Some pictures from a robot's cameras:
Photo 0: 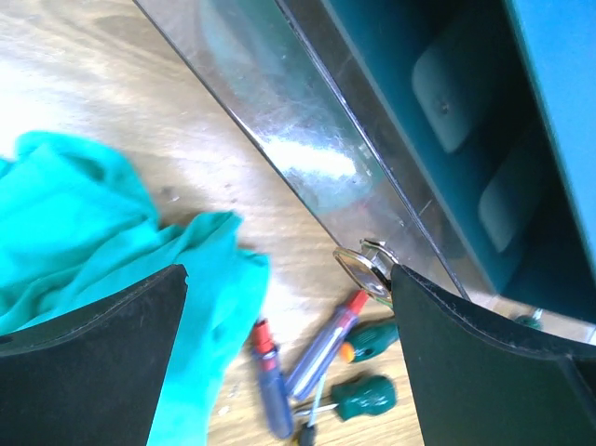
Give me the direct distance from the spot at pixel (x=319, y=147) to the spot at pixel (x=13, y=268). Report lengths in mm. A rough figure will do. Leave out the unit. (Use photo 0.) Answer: 199
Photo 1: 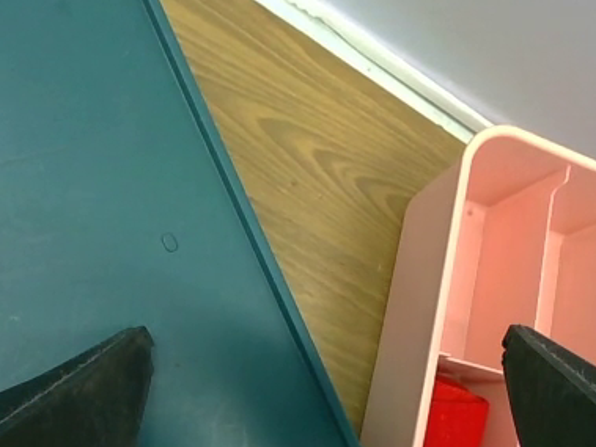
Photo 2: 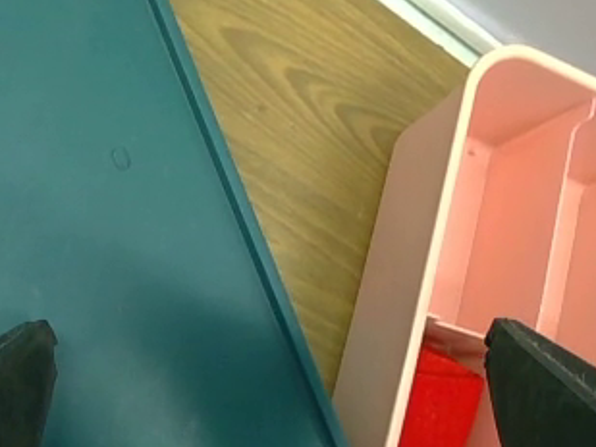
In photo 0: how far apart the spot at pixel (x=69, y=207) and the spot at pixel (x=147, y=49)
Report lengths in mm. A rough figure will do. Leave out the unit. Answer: 103
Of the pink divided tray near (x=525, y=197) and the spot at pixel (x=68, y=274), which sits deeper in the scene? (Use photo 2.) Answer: pink divided tray near (x=525, y=197)
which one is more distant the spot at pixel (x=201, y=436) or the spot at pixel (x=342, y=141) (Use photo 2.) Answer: spot at pixel (x=342, y=141)
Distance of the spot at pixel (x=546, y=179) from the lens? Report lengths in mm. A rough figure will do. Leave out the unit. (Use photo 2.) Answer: 340
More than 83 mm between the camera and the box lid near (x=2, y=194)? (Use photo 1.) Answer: yes
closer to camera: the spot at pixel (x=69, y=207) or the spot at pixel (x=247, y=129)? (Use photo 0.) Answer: spot at pixel (x=69, y=207)
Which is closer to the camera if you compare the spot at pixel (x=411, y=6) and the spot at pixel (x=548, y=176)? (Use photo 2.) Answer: spot at pixel (x=548, y=176)
